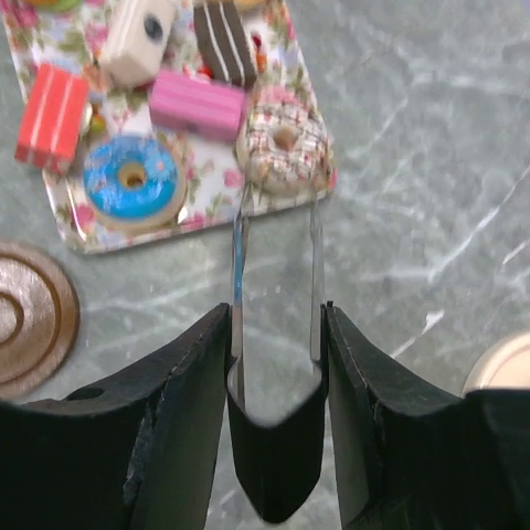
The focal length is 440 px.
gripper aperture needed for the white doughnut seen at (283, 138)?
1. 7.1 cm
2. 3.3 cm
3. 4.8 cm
1
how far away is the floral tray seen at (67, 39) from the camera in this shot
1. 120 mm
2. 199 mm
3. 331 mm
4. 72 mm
3
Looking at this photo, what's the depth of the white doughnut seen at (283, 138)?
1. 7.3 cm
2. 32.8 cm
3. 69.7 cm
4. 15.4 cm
2
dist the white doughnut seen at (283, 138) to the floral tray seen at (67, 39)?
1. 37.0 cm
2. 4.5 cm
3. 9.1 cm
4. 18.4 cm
4
